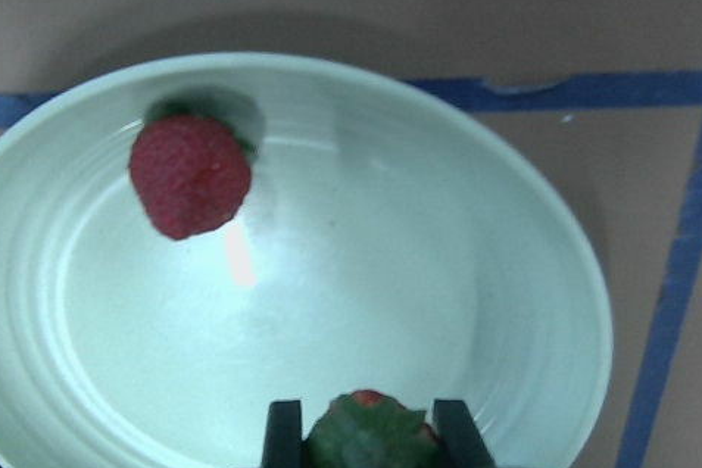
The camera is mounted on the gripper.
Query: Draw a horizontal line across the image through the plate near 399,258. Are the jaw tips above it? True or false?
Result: False.
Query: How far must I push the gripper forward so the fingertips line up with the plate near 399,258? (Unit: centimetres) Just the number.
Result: 5.0
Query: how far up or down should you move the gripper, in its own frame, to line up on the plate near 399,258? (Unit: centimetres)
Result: up 3.3
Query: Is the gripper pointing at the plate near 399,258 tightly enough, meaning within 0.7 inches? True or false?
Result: False.
